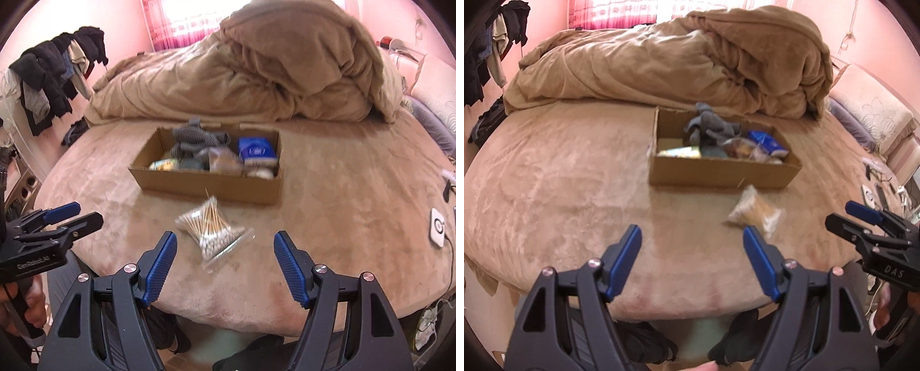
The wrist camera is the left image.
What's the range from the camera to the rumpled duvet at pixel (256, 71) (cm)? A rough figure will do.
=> 40 cm
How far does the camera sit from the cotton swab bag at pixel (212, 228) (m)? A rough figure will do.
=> 0.24 m
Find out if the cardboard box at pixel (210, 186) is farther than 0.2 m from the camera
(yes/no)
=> yes
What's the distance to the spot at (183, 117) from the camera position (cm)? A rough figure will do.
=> 49 cm
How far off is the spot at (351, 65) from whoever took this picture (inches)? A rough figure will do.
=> 11 in
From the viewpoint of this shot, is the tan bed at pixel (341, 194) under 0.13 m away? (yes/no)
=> no
